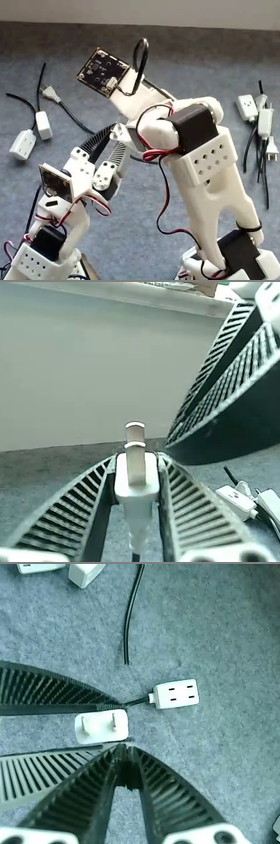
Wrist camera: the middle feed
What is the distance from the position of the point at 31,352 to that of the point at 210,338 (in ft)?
1.078

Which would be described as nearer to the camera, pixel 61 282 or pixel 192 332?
pixel 61 282

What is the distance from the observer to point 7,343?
0.417 meters

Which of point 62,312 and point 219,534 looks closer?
point 219,534

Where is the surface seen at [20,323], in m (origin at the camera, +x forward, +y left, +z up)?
(0.415, 0.161, 0.133)

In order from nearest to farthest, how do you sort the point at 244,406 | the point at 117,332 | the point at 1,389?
the point at 244,406, the point at 1,389, the point at 117,332

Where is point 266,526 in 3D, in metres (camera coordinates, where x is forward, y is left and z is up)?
(0.382, -0.154, -0.128)

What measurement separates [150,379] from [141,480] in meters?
0.451

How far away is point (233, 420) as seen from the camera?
0.260 ft

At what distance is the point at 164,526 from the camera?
0.317ft

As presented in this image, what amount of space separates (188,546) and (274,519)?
12.91 inches

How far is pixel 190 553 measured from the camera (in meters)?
0.077

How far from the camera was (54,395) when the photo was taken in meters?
0.475

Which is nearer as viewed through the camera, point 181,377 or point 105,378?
point 105,378

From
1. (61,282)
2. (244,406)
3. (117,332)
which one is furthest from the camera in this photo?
(117,332)

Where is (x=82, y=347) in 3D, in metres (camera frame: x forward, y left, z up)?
(0.471, 0.087, 0.114)

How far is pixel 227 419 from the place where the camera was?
8.0 centimetres

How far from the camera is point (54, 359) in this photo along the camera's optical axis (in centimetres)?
45.6

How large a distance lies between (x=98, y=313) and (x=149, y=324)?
93 mm

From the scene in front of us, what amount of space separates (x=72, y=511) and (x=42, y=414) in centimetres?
40.4

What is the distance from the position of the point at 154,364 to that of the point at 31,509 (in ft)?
1.034

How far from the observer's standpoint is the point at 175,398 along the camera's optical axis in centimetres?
59.1

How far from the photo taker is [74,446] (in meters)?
0.510
